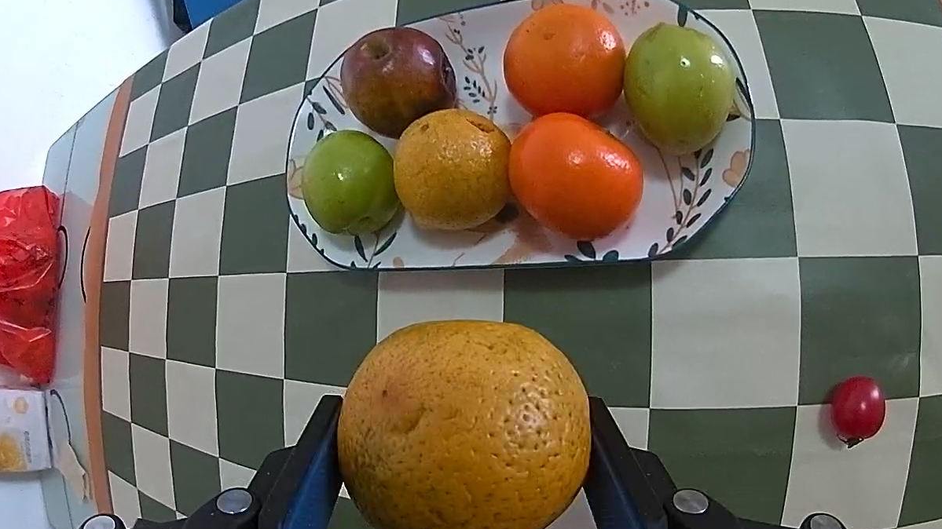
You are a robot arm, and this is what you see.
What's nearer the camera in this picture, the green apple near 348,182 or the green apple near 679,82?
The green apple near 679,82 is nearer.
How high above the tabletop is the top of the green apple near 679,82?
It reaches 5.9 centimeters.
